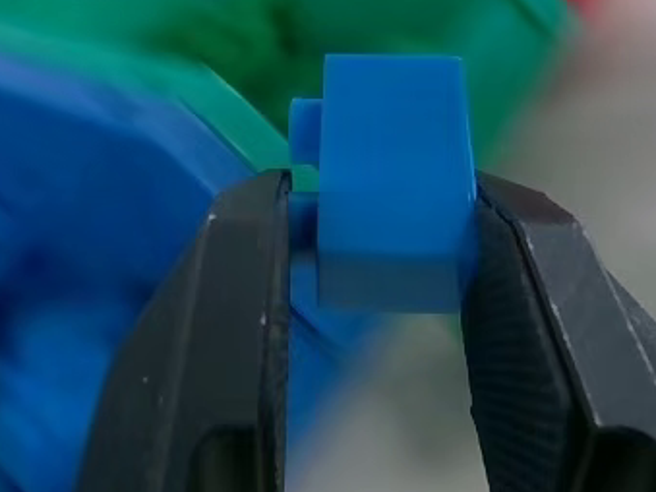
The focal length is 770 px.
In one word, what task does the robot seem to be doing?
Sorting
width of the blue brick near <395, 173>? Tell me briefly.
Around 18 mm across.
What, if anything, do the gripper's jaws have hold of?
The gripper is holding a small blue toy brick with studs on its left side.
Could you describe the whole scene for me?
Two dark gripper jaws pinch a blue toy brick in the middle of the view. Behind it, out of focus, are a large blue shape and a green one that look like containers, over a pale surface. A bit of red shows at the top right.
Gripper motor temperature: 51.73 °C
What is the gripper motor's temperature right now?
The gripper motor's temperature is 51.73 °C.
